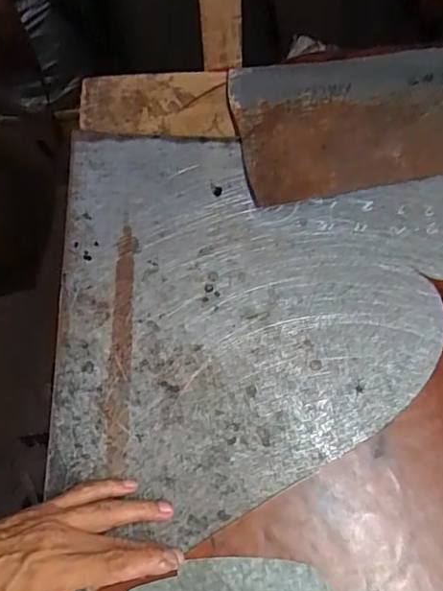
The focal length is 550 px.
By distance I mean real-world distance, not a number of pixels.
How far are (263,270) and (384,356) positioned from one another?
12.7 centimetres

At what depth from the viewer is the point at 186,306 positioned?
469mm

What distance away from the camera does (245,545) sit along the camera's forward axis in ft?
1.276

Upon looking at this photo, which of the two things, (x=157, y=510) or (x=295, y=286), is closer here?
(x=157, y=510)

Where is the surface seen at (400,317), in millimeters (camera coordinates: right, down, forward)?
(152, 19, 461)

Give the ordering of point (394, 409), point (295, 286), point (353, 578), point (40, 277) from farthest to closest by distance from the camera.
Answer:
point (40, 277)
point (295, 286)
point (394, 409)
point (353, 578)

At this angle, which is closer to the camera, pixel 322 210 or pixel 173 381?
pixel 173 381

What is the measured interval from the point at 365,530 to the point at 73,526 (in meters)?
0.211

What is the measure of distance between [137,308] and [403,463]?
0.818 feet

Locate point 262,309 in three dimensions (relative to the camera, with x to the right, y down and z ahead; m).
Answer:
(0.035, 0.013, 0.466)

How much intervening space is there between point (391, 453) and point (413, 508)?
0.043 metres

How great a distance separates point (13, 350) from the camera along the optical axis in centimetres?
143.8

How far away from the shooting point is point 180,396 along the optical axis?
0.438 meters

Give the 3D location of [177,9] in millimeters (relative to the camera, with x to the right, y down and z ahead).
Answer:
(-92, -604, 1219)

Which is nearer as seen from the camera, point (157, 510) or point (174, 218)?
point (157, 510)

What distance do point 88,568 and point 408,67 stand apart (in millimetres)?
527

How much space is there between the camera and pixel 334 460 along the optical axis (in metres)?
0.414

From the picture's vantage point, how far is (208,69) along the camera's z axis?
0.563 meters

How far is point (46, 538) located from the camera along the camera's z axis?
0.344 m

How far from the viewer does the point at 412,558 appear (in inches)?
15.03

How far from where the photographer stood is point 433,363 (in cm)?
44.5

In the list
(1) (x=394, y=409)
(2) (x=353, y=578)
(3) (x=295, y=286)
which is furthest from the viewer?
(3) (x=295, y=286)

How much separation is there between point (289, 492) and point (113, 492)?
13.2cm
